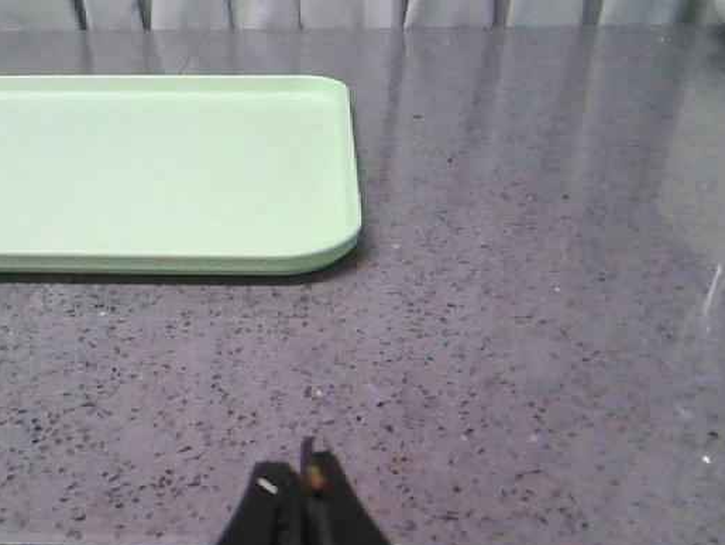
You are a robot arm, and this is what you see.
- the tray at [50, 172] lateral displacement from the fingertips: left: 0.13m
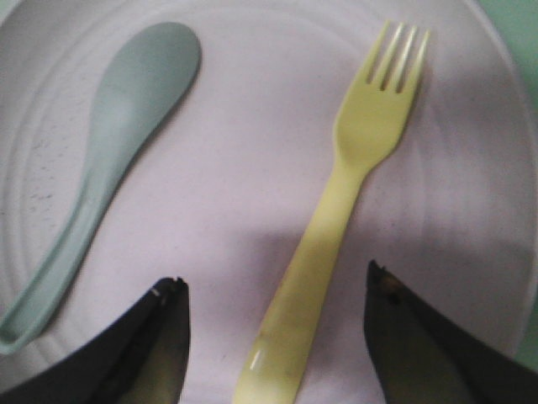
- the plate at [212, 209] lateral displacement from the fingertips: left: 0.03m
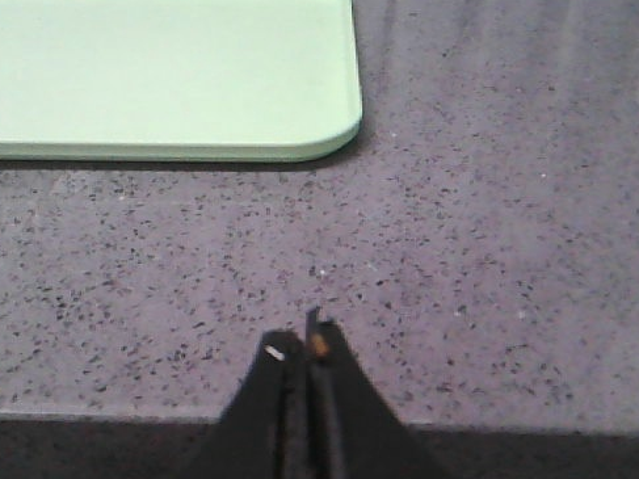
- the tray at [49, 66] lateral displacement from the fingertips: left: 0.15m
